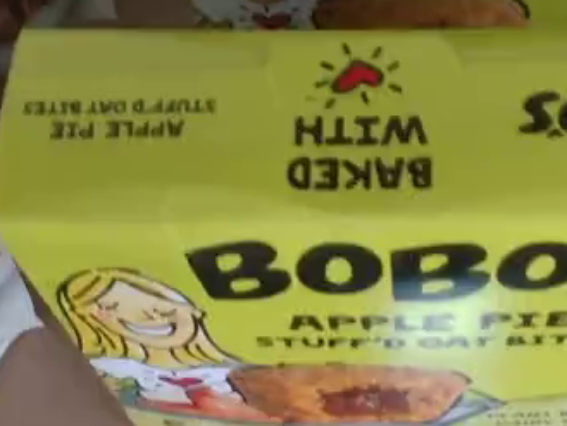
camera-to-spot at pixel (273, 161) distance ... 211 millimetres
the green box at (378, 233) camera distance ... 209 millimetres
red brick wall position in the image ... no red brick wall in view
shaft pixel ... not in this picture
